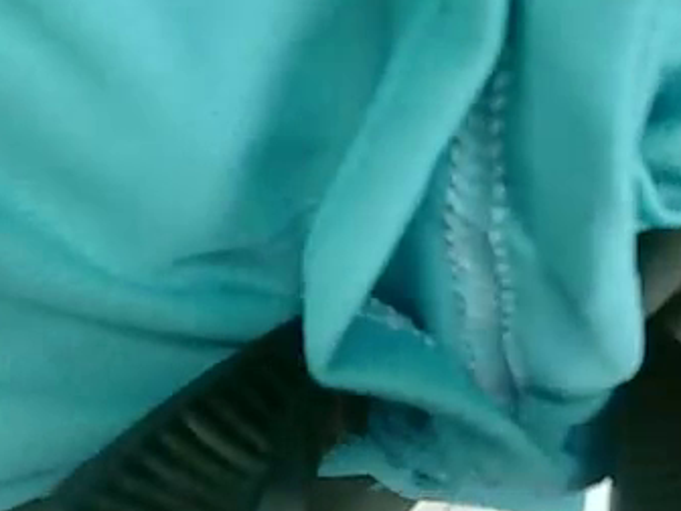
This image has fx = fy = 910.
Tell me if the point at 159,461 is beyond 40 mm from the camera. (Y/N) Y.
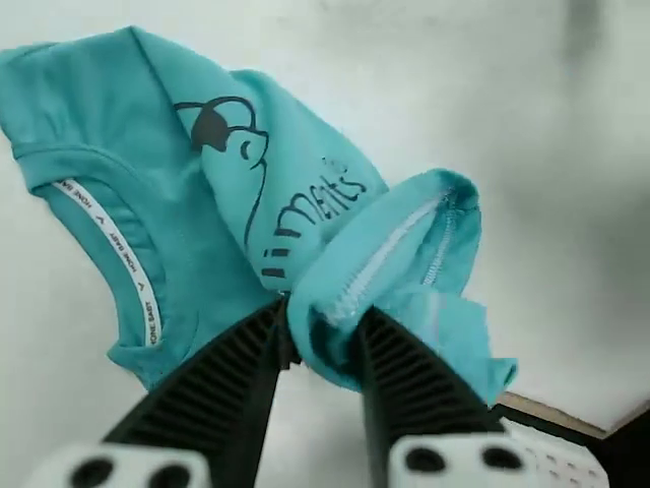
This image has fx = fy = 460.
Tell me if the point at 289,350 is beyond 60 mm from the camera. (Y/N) Y.
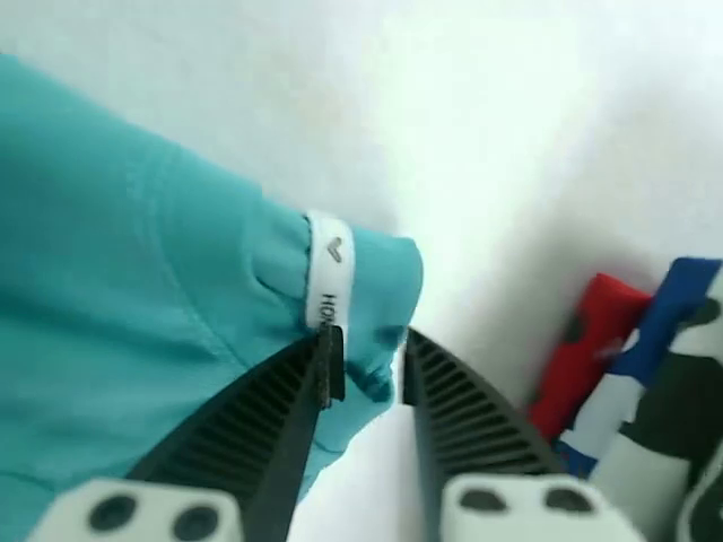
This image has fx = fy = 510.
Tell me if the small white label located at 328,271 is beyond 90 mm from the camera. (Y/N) Y.
